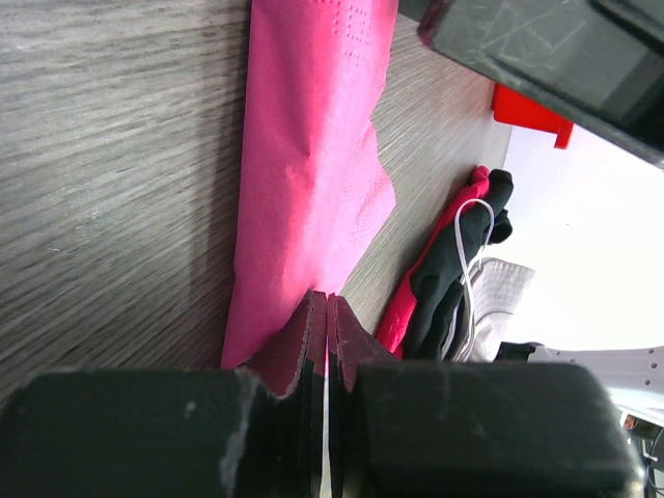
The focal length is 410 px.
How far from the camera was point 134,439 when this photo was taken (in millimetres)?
30

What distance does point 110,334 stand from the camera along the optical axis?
83 millimetres

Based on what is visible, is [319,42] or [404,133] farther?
[404,133]

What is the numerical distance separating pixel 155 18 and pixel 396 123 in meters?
0.14

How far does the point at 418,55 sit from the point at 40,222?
178 mm

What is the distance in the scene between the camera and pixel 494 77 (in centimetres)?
9.7

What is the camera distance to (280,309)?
11.2 cm

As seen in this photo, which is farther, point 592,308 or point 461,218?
point 592,308

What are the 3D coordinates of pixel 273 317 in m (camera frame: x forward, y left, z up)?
(0.112, 0.016, -0.018)

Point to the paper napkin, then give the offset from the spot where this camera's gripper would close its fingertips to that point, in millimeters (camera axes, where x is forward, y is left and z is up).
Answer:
[306,156], offset (-53, 3, 41)

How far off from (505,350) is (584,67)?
21.83 inches

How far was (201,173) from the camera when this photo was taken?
0.09 metres

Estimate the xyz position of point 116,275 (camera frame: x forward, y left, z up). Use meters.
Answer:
(0.080, 0.043, -0.005)

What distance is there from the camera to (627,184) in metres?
0.67

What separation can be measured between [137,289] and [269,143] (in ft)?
0.14

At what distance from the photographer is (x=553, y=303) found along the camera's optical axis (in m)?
0.86

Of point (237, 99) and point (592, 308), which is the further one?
point (592, 308)

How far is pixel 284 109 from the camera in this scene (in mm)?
93
